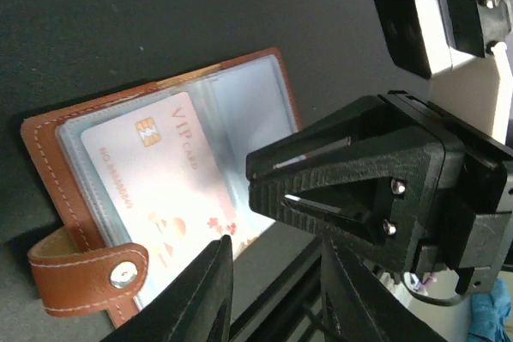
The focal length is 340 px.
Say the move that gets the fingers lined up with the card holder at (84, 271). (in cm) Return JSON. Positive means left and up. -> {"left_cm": 6.5, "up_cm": -1.7}
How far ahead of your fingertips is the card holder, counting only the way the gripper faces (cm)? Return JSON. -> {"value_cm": 0.9}
